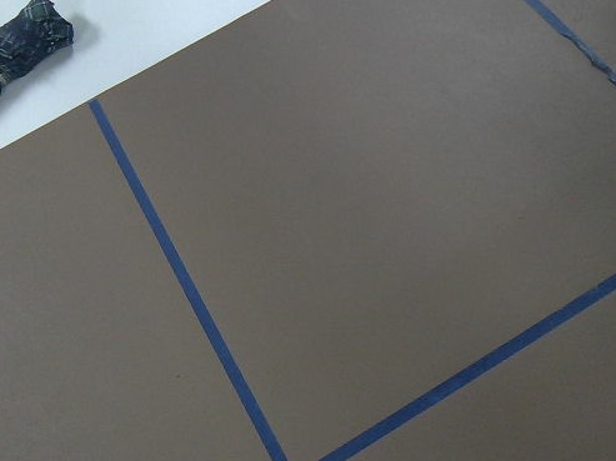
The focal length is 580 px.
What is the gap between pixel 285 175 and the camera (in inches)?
19.94

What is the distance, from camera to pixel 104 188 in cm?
52.4

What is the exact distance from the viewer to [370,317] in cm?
44.7

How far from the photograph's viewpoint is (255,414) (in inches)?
16.85

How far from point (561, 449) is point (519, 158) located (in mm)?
230

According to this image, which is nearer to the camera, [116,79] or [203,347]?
[203,347]

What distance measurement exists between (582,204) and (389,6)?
10.24 inches

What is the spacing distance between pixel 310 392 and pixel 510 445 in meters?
0.14

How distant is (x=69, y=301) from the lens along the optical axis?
0.48m

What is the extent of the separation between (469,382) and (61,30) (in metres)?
0.62

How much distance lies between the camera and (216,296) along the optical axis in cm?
46.9

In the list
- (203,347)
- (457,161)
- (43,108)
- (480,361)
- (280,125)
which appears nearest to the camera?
(480,361)

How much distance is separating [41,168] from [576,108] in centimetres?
47.8

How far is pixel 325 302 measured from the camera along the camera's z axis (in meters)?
0.46

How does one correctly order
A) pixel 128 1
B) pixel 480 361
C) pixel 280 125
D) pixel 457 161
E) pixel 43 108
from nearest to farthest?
pixel 480 361 → pixel 457 161 → pixel 280 125 → pixel 43 108 → pixel 128 1

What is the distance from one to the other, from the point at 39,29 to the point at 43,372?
43.8 centimetres

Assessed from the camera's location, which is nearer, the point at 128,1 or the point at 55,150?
the point at 55,150

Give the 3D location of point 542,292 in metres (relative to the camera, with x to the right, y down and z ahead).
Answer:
(0.178, 0.047, 0.438)

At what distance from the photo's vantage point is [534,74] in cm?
51.6

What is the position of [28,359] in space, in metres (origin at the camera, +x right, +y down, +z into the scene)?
(-0.227, 0.104, 0.467)

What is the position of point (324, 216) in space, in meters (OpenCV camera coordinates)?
(0.014, -0.011, 0.486)

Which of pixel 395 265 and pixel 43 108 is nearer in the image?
pixel 395 265

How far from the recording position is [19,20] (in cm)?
69.6
